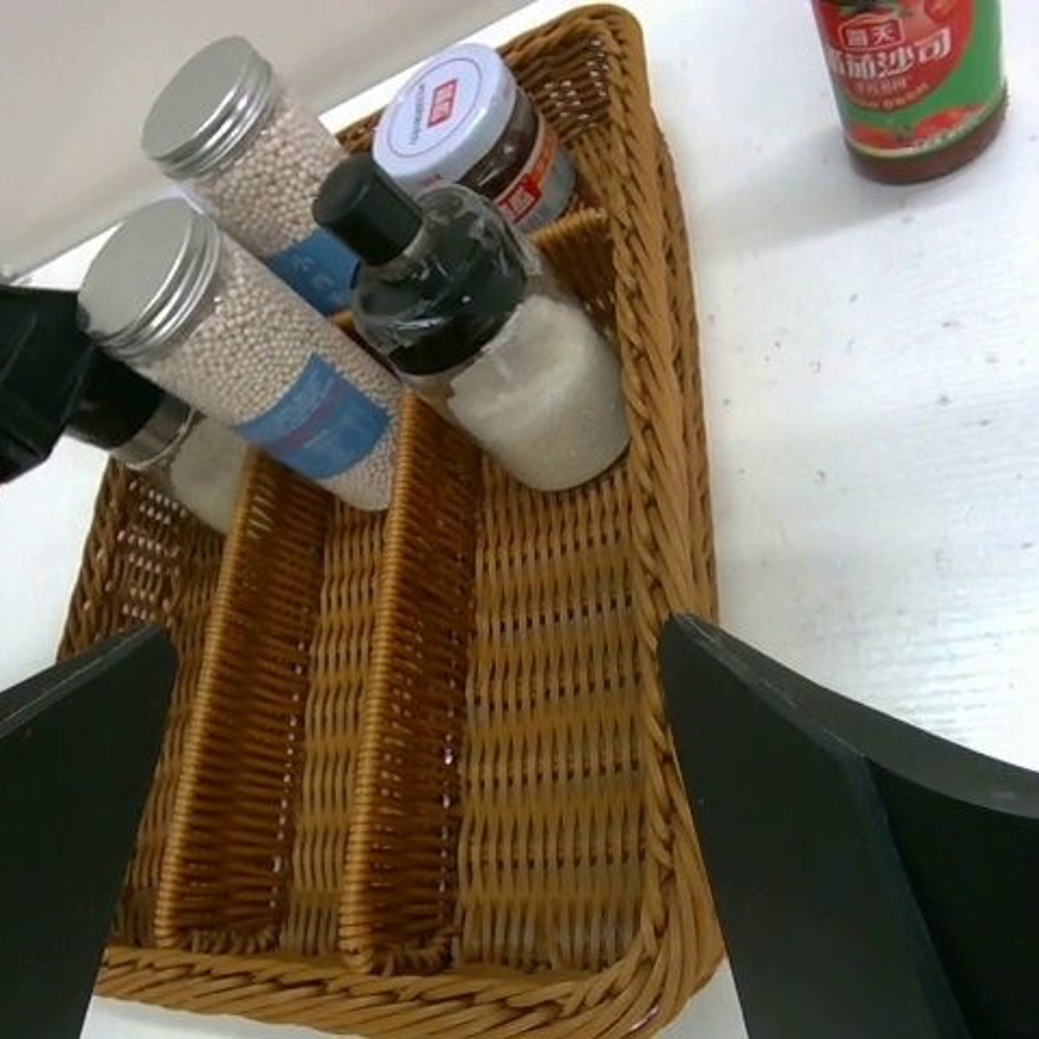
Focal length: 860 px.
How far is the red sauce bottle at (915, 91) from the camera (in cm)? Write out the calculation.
Real size: about 5.5 cm
Endpoints: (836, 91), (1005, 91)
Apparent size = 1005 - 836 = 169 px
Distance from the camera = focal length * real size / apparent size = 860 * 5.5 / 169 = 28.0 cm
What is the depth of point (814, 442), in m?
0.297
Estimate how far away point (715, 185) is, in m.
0.369
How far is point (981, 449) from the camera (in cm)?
26.5
